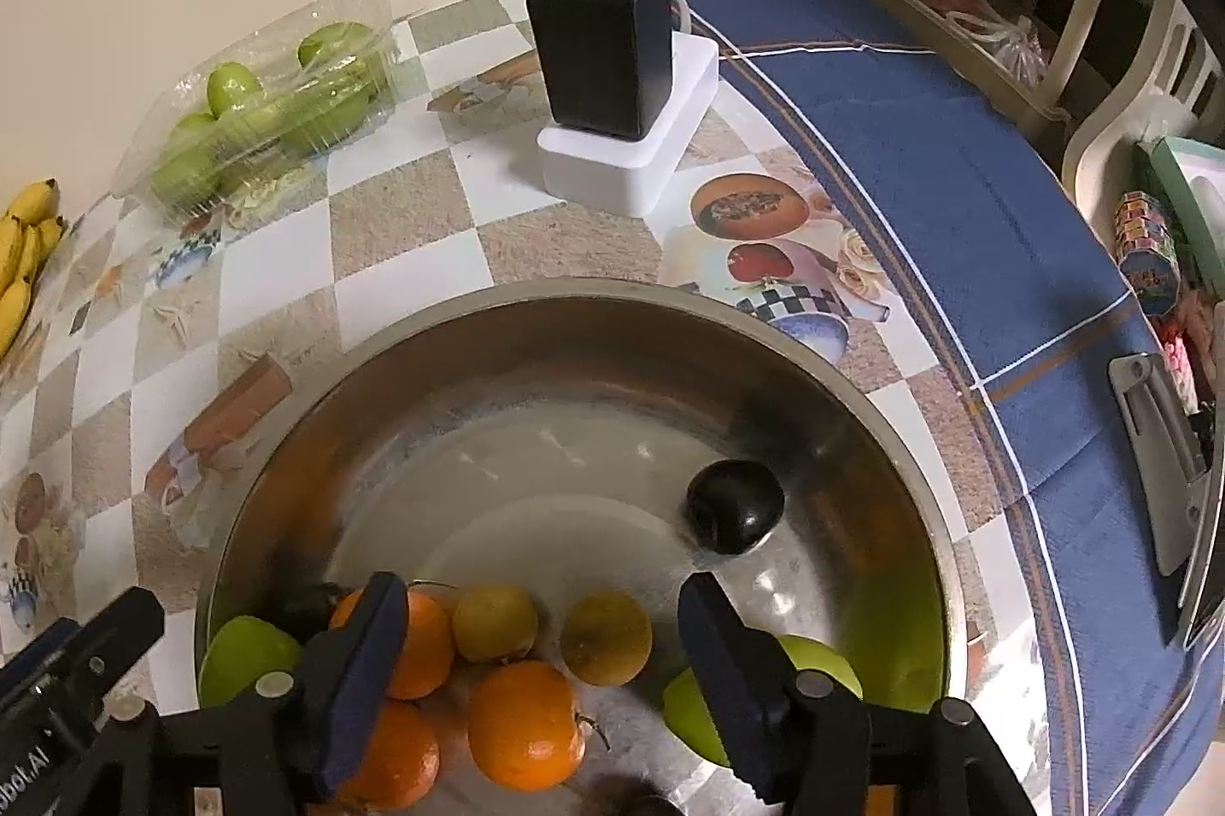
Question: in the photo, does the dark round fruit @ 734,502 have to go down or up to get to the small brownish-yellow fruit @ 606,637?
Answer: down

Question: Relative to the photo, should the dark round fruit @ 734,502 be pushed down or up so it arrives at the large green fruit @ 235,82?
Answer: up

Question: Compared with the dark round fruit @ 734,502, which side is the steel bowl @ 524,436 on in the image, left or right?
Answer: left

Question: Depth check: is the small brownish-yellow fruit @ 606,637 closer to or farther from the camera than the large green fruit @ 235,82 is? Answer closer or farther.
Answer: closer

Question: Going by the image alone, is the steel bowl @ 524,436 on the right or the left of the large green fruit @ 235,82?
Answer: right

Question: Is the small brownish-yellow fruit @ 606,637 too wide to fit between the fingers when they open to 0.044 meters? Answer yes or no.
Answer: no

